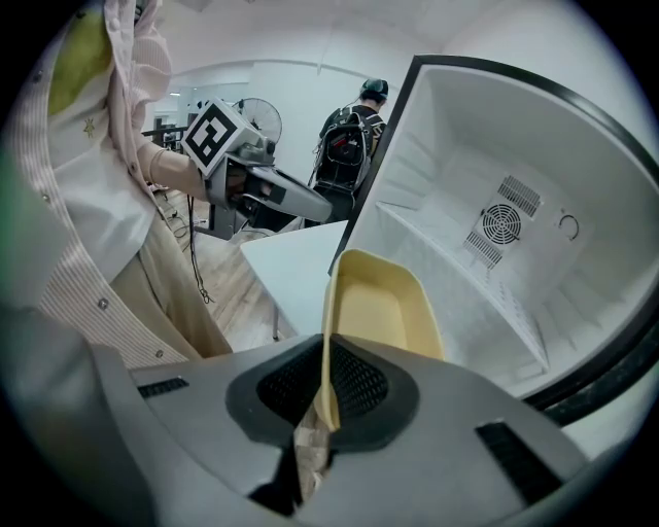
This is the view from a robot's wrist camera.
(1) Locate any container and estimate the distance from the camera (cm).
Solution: (387, 308), 17 cm
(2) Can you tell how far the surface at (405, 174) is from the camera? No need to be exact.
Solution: 24 cm
